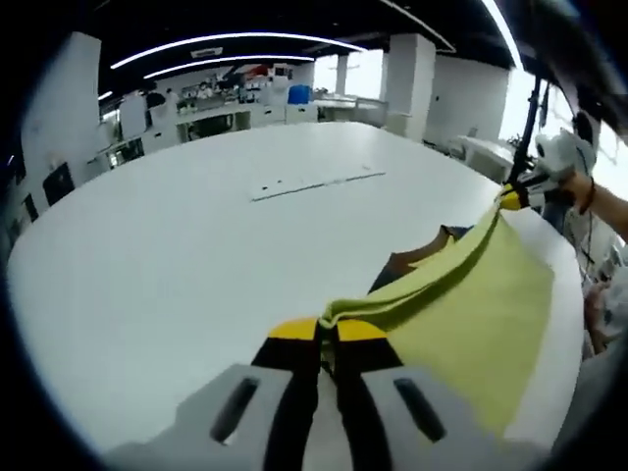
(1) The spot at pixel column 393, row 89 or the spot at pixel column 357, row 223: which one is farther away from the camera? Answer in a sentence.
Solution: I'd go with the spot at pixel column 393, row 89.
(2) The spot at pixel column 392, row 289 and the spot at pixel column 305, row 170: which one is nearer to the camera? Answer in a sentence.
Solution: The spot at pixel column 392, row 289 is nearer.
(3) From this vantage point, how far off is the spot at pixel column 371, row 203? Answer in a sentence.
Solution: I'd estimate 325 mm.
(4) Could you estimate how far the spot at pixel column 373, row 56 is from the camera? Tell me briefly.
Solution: Roughly 4022 mm.
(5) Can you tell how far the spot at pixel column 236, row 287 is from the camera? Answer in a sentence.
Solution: It's 185 mm away.
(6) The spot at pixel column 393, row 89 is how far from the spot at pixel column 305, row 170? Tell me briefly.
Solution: 4504 mm or so.
